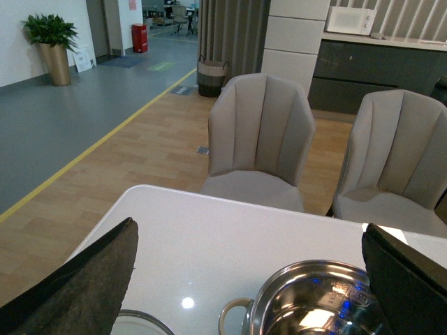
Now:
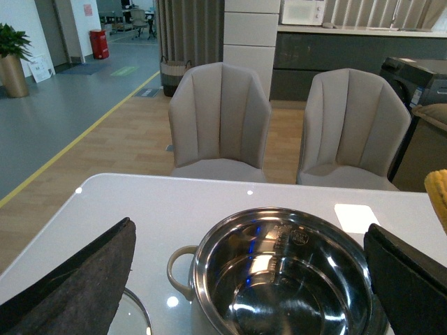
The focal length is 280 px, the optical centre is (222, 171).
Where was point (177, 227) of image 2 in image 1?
[218, 254]
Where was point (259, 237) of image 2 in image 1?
[315, 290]
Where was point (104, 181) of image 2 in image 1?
[144, 194]
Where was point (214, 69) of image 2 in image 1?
[259, 80]
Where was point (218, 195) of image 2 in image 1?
[260, 221]
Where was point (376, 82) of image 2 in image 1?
[433, 108]
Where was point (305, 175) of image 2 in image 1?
[343, 199]
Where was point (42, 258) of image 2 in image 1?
hidden
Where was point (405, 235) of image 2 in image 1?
out of view
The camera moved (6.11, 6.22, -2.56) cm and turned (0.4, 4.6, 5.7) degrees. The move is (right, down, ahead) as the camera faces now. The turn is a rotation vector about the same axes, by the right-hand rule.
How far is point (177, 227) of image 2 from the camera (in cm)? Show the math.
In image 1: (218, 254)
Lens distortion: small
Without the rotation = (218, 254) rotated by (-0.4, -4.6, -5.7) degrees = (204, 258)
Shift in y = 258 − 227 = 31 px
Pixels from centre = 258 − 171 = 87 px
Depth = (focal length × move down − pixels from centre × move ahead) / shift = (280 × 6.22 − 87 × (-2.56)) / 31 = (1741.6 − (-222.72)) / 31 = 1964.32 / 31 = 63.4 cm
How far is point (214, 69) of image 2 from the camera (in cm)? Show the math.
In image 1: (259, 80)
Lens distortion: small
Without the rotation = (259, 80) rotated by (-0.4, -4.6, -5.7) degrees = (227, 81)
Shift in x = 227 − 214 = 13 px
Pixels from centre = 227 − 222 = 5 px
Depth = (focal length × move right − pixels from centre × move ahead) / shift = (280 × 6.11 − 5 × (-2.56)) / 13 = (1710.8 − (-12.8)) / 13 = 1723.6 / 13 = 132.6 cm
